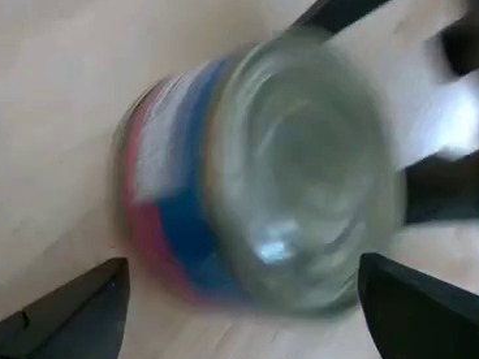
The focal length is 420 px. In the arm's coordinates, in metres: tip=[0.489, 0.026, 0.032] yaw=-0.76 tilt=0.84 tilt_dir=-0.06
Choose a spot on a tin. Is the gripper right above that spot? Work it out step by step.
Tin: pixel (271, 185)
Going straight down, the gripper lands at: (241, 269)
Gap right in the picture ≈ -0.006 m, after correcting for the viewing angle (in raw pixels, the point is right of the landing spot)
Gap up in the picture ≈ 0.019 m
Picture right, in the arm's axes = (cos(yaw), sin(yaw)) = (cos(-0.76), sin(-0.76)) = (0.725, -0.689)
Picture up, in the arm's axes = (-sin(yaw), cos(yaw)) = (0.689, 0.725)
Move = gap right * picture right + gap up * picture up = -0.006 * (0.725, -0.689) + 0.019 * (0.689, 0.725) = (0.009, 0.018) m
New position = tip + move = (0.489, 0.026) + (0.009, 0.018) = (0.498, 0.044) m
Length of the move = sqrt(0.009^2 + 0.018^2) = 0.02012 m
Lined up (within 0.02 m)? 0.02012 >= 0.02, so no
